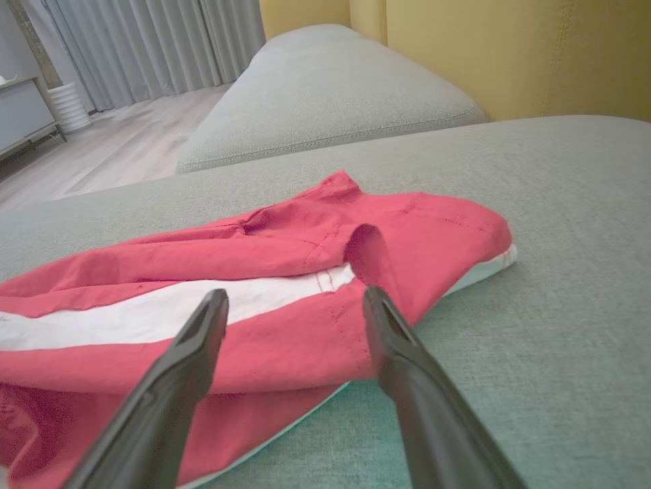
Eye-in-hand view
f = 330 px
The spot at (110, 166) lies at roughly one hundred seventy-eight centimetres from the camera.
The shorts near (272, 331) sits fourteen centimetres from the camera.
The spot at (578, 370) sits fourteen centimetres from the camera.
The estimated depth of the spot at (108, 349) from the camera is thirteen centimetres.
